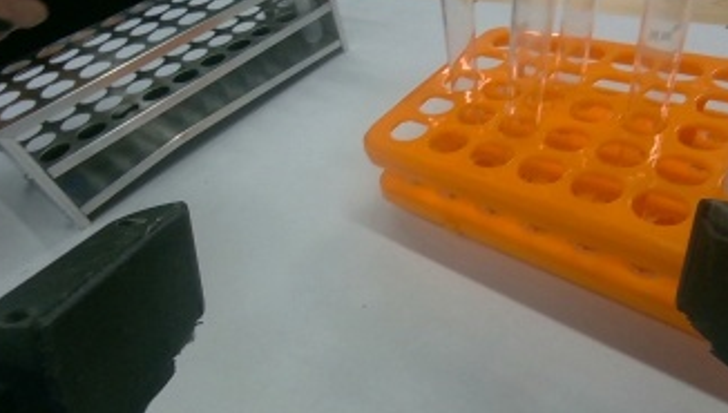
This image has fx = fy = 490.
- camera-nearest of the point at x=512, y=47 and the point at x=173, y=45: point at x=512, y=47
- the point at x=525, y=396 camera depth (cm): 17.1
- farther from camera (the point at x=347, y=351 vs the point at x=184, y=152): point at x=184, y=152
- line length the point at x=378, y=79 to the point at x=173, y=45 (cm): 14.1
